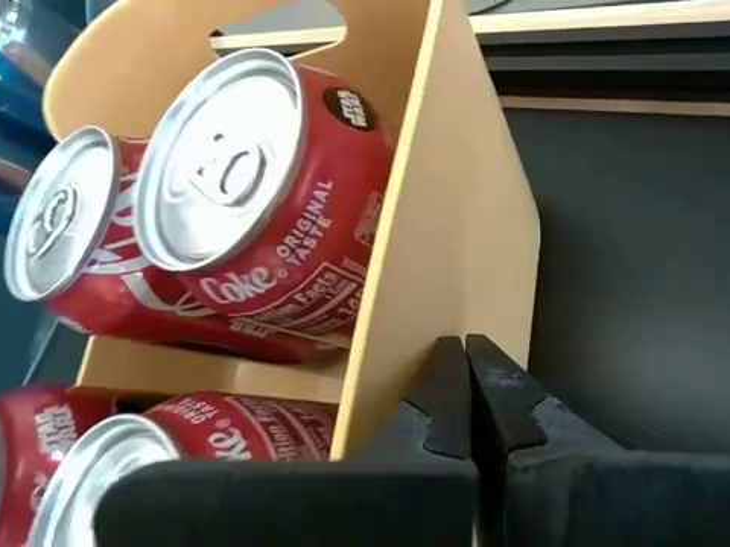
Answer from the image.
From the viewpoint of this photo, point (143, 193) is 13.0 cm away.
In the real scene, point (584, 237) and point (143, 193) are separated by 15.3 cm, point to point.
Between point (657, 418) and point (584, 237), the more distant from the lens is point (584, 237).
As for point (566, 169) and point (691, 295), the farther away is point (566, 169).
